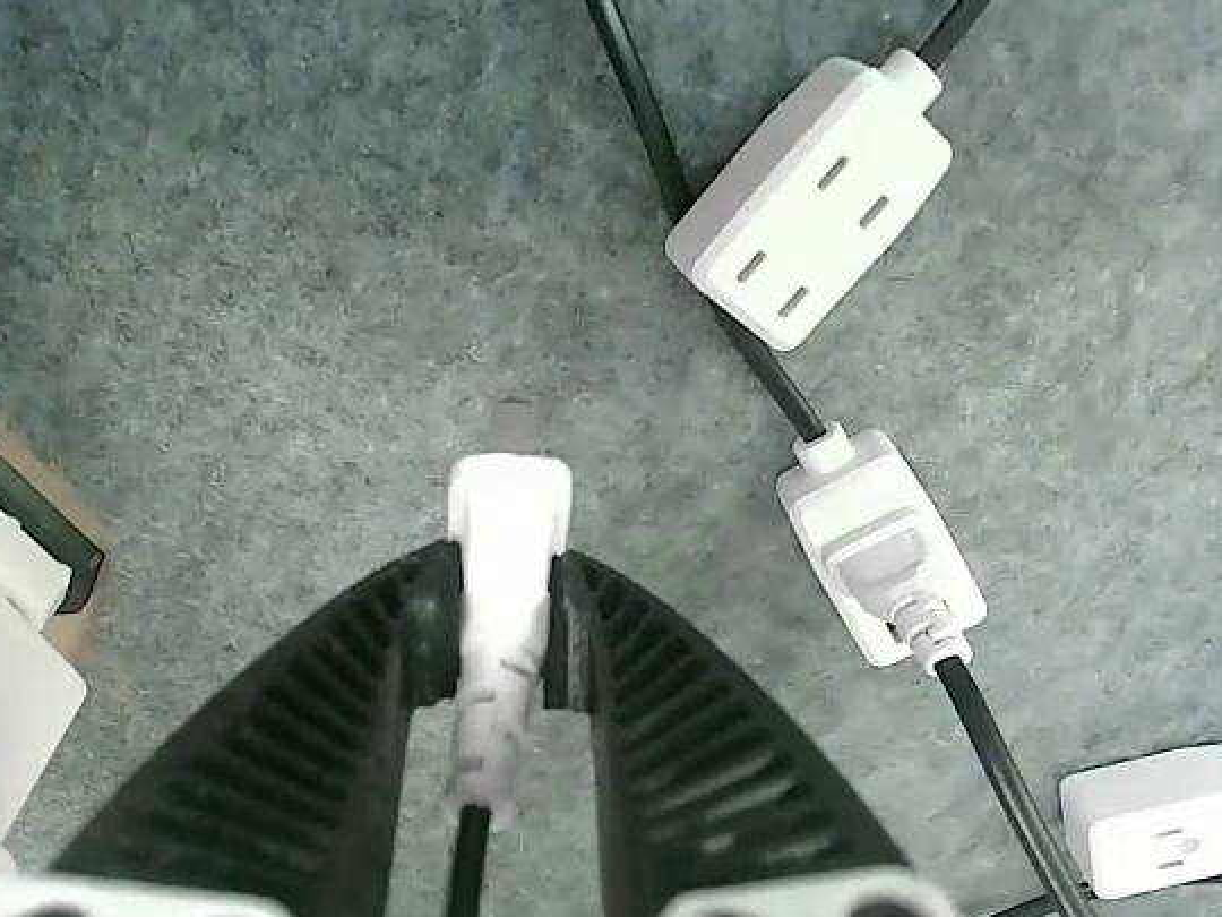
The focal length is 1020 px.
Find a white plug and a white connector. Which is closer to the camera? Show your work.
White plug: at (1182, 813), depth ~ 26.3 cm
White connector: at (827, 184), depth ~ 18.6 cm
Comparison: 18.6 < 26.3
Closer: white connector
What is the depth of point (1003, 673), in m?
0.263
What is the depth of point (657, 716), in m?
0.101
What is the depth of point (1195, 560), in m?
0.251
